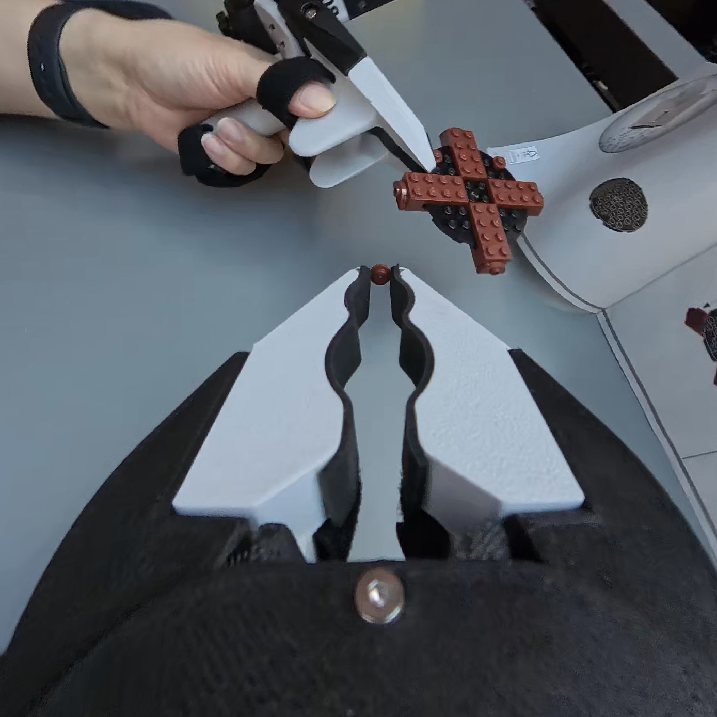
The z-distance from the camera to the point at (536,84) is 37.4 centimeters.
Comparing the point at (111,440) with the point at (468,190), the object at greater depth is the point at (111,440).
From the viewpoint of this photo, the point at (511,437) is 7.5 centimeters away.
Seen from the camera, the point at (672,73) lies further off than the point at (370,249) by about 10.8 centimeters.
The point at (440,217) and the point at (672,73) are 44.3 centimeters apart.
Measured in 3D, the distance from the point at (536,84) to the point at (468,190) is 28.2 centimeters.
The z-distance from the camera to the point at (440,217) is 19.5 centimeters.
